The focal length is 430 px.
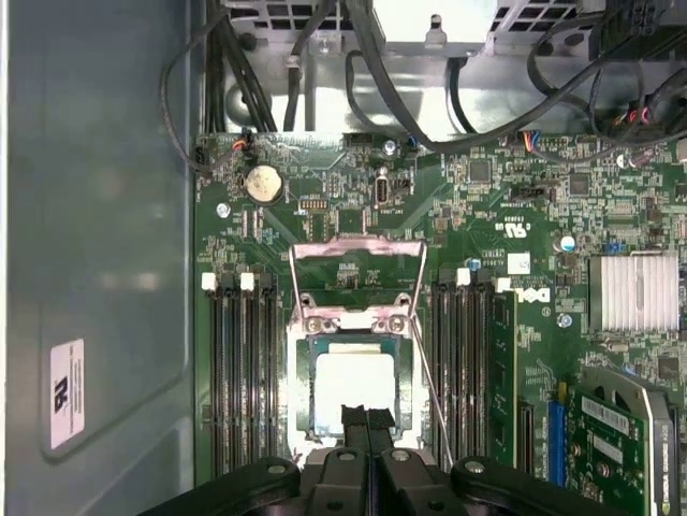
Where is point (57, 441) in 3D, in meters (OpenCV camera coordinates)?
(-0.088, 0.054, 0.128)

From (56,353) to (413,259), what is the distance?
6.96 inches

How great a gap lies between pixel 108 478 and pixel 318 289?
0.132 meters

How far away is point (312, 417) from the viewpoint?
239 millimetres

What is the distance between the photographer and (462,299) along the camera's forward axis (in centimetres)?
24.2

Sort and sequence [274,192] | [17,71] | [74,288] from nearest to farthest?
[17,71] < [74,288] < [274,192]

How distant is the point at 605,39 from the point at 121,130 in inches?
8.50

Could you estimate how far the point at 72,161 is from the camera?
13.8 centimetres

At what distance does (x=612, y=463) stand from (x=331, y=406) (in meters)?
0.138

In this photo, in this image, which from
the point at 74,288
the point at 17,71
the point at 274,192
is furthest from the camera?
the point at 274,192

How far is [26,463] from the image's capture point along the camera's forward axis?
0.116m

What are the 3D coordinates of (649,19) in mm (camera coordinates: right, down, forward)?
(116, -92, 159)

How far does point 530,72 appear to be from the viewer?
0.238 m

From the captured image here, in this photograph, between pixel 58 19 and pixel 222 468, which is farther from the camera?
pixel 222 468

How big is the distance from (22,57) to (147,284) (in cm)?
10.0

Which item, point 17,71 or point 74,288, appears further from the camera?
point 74,288

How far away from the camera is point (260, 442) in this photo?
24.3cm

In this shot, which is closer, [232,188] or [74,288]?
[74,288]

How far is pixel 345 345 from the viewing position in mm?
238

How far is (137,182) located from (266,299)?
92 millimetres

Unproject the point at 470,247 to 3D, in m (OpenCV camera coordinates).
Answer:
(0.074, -0.009, 0.246)

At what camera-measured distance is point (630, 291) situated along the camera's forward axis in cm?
23.8

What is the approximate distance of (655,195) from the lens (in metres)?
0.248
